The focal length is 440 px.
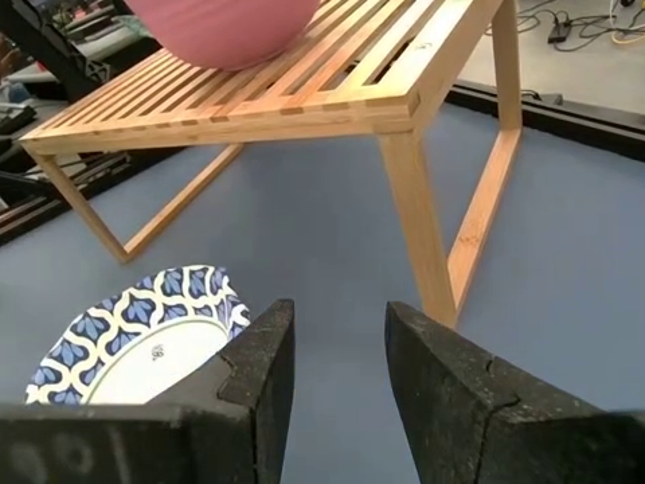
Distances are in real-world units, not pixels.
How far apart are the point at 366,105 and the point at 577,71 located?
1.591 metres

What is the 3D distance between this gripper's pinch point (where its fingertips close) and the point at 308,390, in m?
0.183

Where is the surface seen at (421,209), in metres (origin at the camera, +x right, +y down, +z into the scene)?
(0.053, -0.018, 0.236)

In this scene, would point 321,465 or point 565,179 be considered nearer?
point 321,465

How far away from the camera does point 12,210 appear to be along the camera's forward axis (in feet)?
2.338

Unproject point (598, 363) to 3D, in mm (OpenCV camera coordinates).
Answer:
(146, 65, 235)

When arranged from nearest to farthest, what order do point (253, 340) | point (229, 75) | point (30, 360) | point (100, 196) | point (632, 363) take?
point (253, 340)
point (632, 363)
point (229, 75)
point (30, 360)
point (100, 196)

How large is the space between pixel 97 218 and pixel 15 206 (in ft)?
1.256

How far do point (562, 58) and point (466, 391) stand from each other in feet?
6.059

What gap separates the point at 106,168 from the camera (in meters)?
0.699

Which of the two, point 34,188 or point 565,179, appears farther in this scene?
point 34,188

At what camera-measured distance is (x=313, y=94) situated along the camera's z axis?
23.2 centimetres

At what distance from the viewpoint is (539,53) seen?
5.418 ft

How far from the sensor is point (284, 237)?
41.9 centimetres

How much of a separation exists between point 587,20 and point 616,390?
1790 mm

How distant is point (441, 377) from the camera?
75 mm

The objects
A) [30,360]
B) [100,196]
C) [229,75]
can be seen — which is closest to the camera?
[229,75]

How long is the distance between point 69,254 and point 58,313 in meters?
0.126

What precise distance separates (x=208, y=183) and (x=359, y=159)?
0.213 meters

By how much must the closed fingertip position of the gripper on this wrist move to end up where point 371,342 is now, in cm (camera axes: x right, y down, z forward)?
(2.7, 4.9, 18.2)

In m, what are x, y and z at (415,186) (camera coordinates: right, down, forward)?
(0.048, -0.029, 0.227)

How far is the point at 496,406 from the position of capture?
0.059 meters

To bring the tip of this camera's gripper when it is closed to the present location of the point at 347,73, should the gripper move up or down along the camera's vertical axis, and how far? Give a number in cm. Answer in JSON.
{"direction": "up", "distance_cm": 11.8}

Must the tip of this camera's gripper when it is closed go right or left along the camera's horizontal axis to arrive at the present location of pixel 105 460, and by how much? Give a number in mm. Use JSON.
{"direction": "left", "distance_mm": 23}

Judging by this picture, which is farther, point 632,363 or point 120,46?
point 120,46

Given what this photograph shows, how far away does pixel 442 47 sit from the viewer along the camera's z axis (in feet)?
0.747

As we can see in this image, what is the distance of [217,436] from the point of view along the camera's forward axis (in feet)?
0.160
